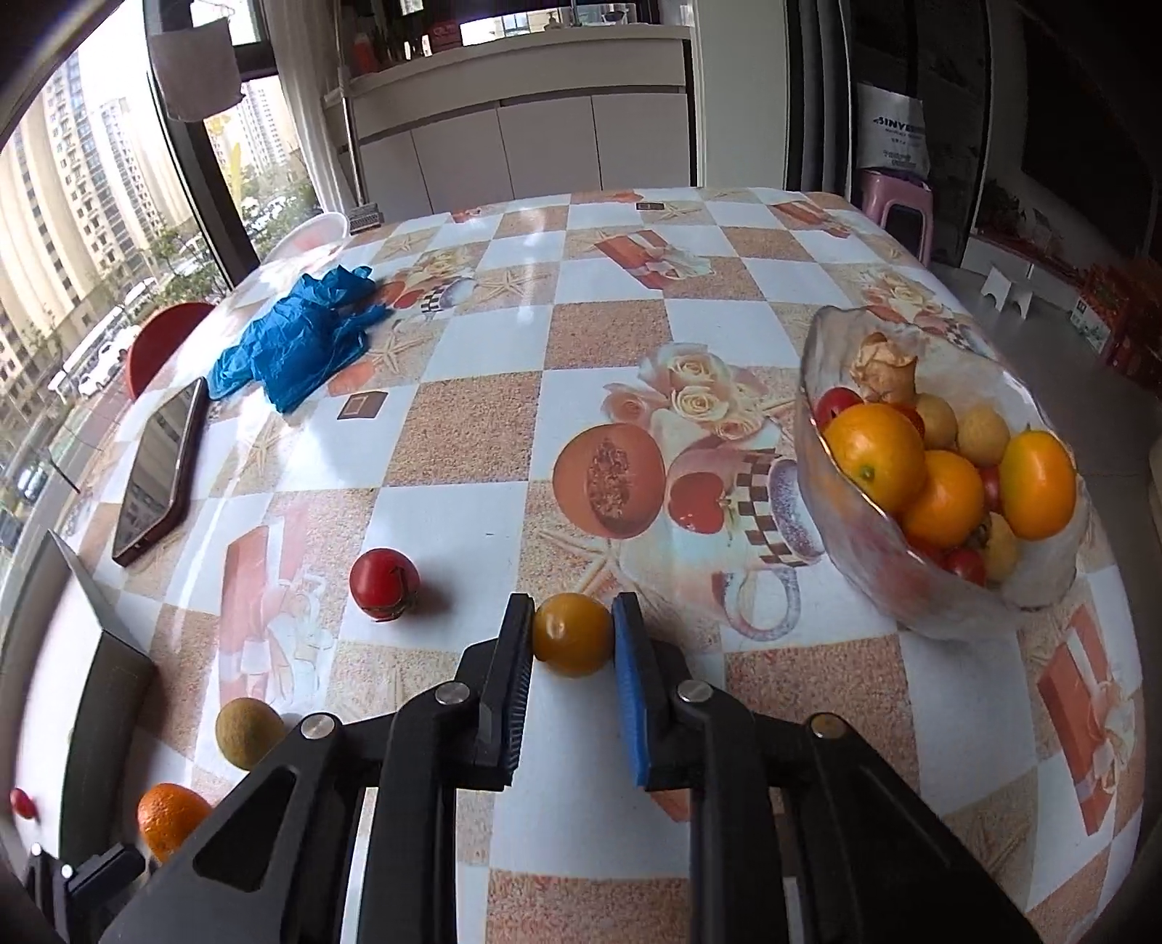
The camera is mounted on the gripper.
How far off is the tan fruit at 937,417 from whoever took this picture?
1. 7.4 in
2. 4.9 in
2
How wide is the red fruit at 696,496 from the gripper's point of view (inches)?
0.8 in
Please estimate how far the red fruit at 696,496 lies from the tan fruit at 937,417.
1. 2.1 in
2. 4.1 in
2
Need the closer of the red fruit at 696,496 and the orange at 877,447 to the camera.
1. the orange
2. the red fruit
1
